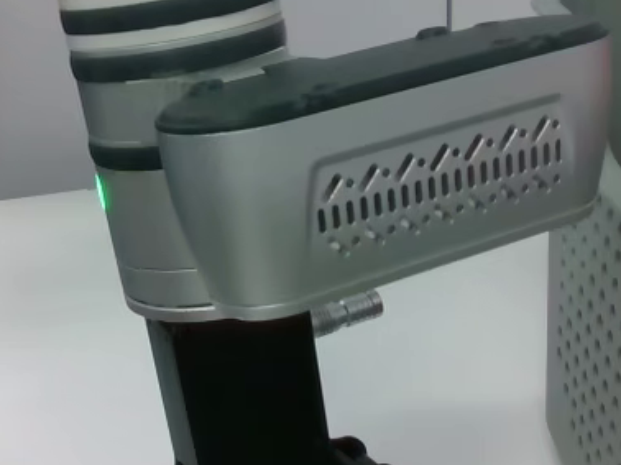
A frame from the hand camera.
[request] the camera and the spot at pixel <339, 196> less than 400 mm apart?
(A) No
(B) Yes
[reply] (B)
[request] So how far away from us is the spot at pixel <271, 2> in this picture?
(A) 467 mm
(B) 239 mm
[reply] (B)
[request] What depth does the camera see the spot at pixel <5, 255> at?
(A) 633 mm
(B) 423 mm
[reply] (A)
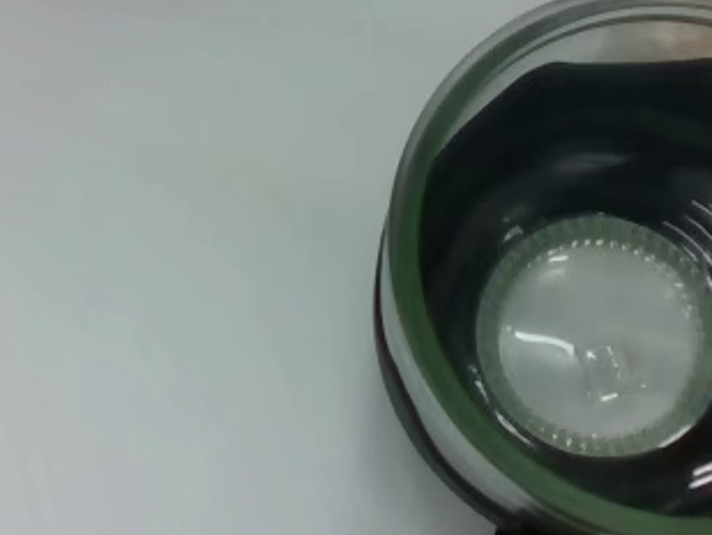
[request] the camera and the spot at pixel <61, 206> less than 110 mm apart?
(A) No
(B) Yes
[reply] (A)
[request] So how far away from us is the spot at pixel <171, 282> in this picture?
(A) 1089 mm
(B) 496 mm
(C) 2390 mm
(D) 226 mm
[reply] (D)
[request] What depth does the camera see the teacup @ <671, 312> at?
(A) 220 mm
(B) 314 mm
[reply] (A)
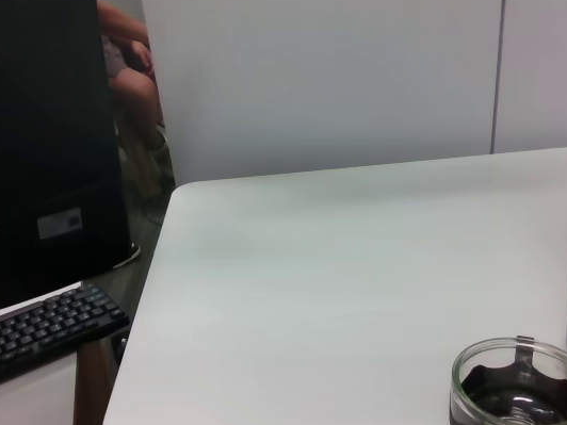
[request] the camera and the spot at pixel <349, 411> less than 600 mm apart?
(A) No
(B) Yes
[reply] (B)
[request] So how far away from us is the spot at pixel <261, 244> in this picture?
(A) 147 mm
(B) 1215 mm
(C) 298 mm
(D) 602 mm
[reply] (D)
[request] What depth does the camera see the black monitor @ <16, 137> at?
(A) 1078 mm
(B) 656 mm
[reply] (B)
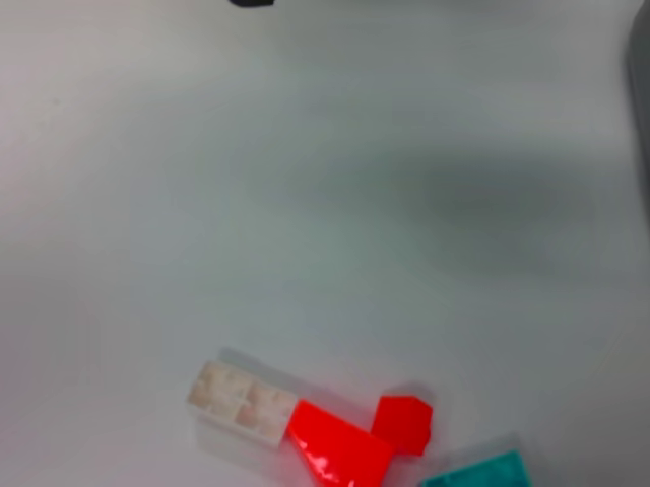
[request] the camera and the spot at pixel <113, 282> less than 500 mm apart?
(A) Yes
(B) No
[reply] (A)
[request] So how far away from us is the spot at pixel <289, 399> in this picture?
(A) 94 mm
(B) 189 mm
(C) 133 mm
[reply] (B)
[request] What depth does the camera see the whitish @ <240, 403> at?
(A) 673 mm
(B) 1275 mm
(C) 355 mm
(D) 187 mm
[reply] (D)
